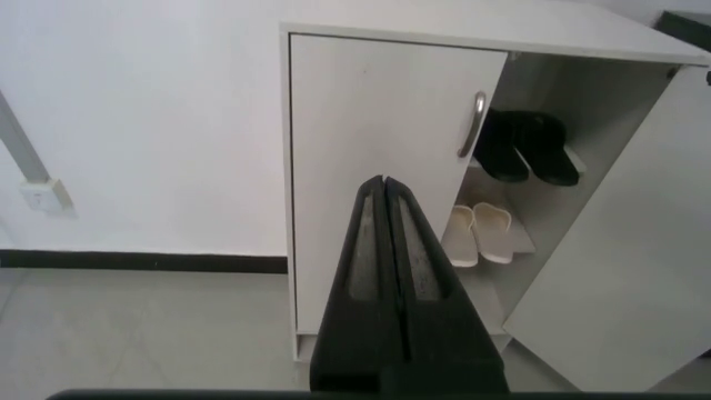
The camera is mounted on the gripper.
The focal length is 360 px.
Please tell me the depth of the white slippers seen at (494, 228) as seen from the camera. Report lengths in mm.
About 814mm
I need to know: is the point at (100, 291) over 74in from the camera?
No
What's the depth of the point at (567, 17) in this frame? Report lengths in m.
About 0.537m
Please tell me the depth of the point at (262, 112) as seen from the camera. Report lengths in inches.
About 30.4in
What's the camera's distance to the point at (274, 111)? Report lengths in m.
About 0.771m
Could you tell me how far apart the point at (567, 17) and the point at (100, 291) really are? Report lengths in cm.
About 124.1cm
